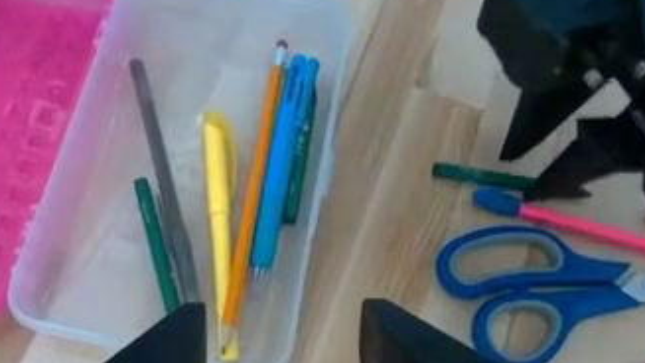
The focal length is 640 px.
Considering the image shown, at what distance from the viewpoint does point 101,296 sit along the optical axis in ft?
1.01

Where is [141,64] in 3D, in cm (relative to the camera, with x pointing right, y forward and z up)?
(-10.5, 36.3, 6.8)

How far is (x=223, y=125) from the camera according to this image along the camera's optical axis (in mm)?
351

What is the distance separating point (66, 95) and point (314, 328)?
0.19 meters

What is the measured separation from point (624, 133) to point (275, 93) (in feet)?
0.57

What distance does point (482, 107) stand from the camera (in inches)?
15.59

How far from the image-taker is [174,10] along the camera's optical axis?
1.266ft

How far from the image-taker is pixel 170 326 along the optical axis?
90 millimetres

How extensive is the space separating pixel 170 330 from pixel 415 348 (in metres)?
0.03

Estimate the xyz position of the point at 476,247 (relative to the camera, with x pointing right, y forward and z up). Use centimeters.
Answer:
(8.0, 35.5, -3.6)

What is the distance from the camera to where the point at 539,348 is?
33.3 centimetres

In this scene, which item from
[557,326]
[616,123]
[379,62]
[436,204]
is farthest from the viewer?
[379,62]

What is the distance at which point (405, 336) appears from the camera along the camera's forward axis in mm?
90

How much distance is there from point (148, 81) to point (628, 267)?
277 millimetres

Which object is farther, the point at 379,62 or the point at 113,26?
the point at 379,62

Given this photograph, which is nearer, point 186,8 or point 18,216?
point 18,216

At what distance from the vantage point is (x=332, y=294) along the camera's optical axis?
33.1cm

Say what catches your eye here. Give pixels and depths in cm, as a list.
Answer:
- orange pencil (251, 196): 33.3 cm
- supply box (184, 174): 34.5 cm
